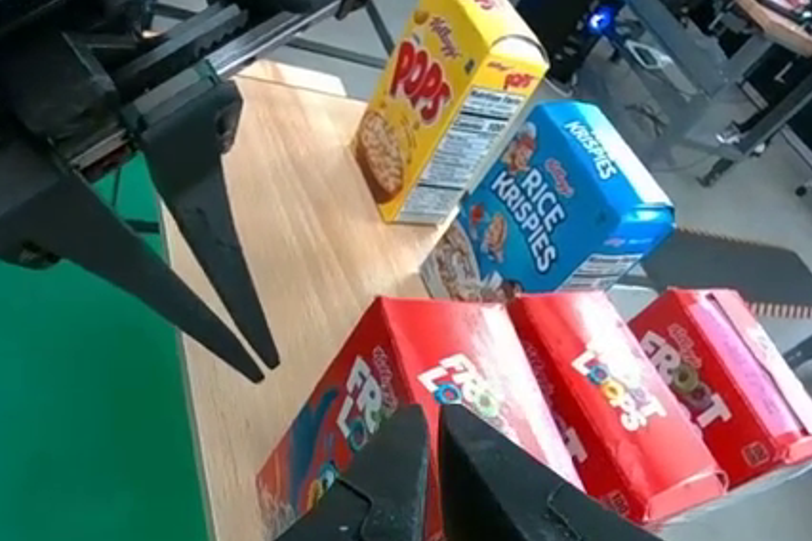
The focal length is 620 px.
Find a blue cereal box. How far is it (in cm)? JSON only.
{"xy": [565, 218], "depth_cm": 27.1}
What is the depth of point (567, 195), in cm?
27.0
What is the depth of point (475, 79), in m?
0.304
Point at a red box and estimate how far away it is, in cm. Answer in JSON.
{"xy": [755, 412], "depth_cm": 20.9}
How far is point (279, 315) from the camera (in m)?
0.301
